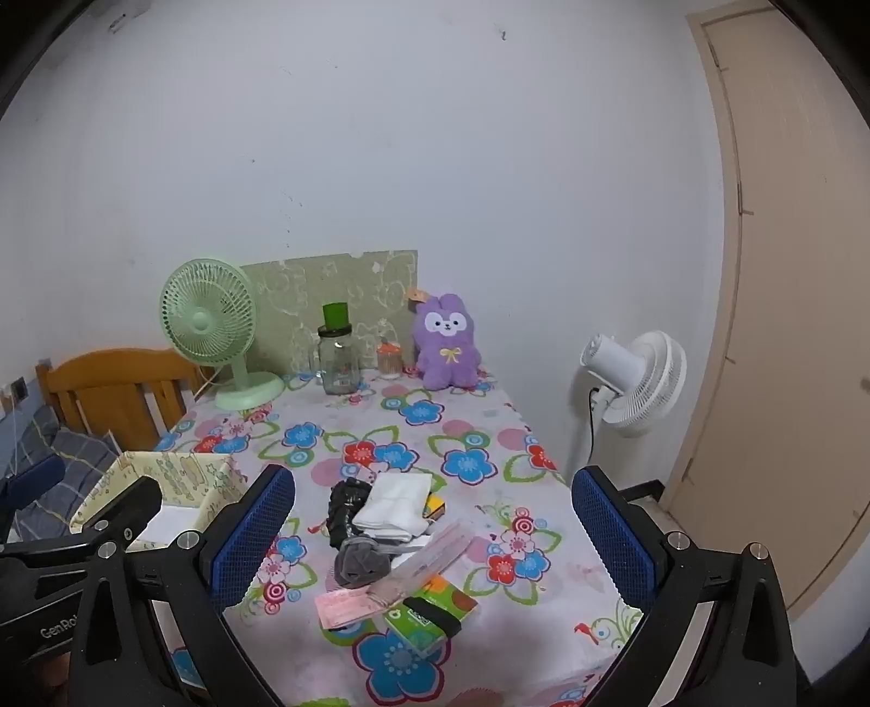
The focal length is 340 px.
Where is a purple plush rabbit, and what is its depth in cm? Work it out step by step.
Location: (448, 359)
Edge pixels: (417, 346), (473, 338)
Size in pixels = sqrt((473 - 417)^2 + (346 - 338)^2) = 57 px
Actual size ≈ 12.1 cm
Distance from the camera = focal length * actual size / size in pixels = 340 * 12.1 / 57 = 72.2 cm
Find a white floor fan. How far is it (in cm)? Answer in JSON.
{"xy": [641, 376], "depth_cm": 70.4}
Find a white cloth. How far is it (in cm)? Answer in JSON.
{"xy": [391, 514], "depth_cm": 32.0}
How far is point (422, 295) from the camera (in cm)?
75.9
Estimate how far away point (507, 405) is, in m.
0.636
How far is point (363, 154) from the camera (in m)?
0.626
